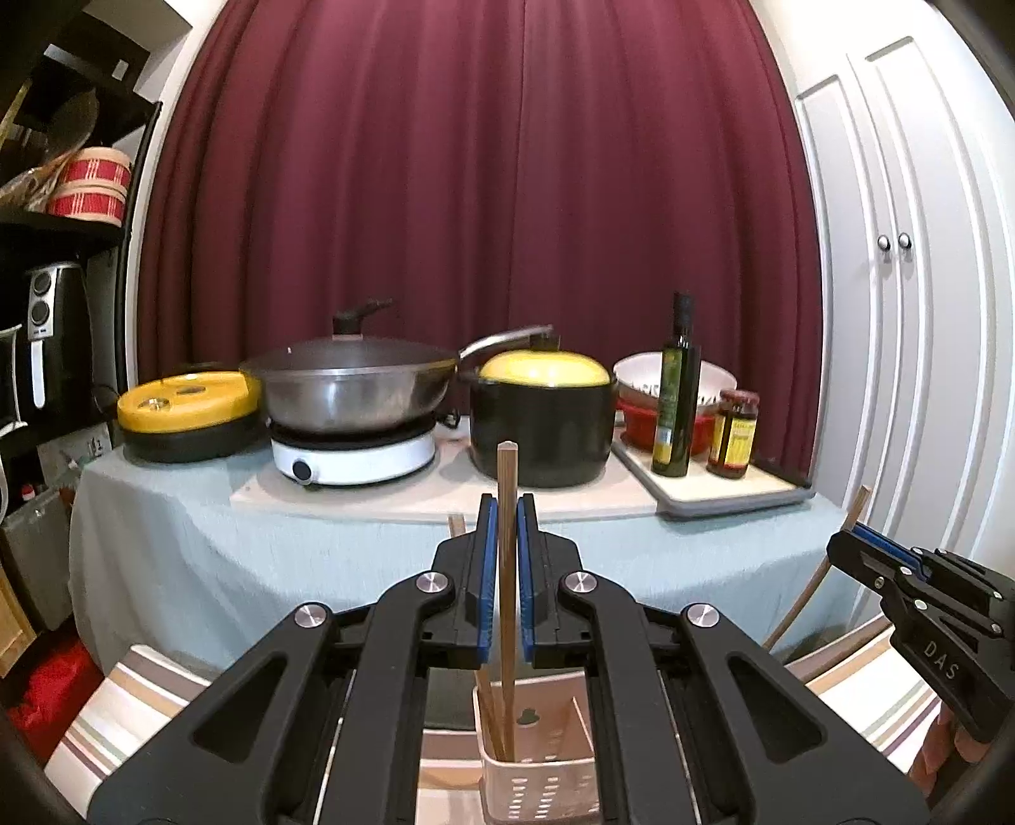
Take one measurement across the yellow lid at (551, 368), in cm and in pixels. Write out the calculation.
True size ≈ 17.4 cm
Edge pixels: (483, 366), (606, 371)
Size in the image = √((606 - 483)² + (371 - 366)²) = 123 px
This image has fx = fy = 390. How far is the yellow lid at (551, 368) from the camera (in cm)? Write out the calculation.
Depth = focal length · true size / size in the image = 390 · 17.4 / 123 = 55.2 cm
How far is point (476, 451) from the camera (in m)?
0.568
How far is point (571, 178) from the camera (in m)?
0.776
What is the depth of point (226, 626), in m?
0.354
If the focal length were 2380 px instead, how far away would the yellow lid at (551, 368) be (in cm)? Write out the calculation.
Depth = focal length · true size / size in the image = 2380 · 17.4 / 123 = 336.7 cm
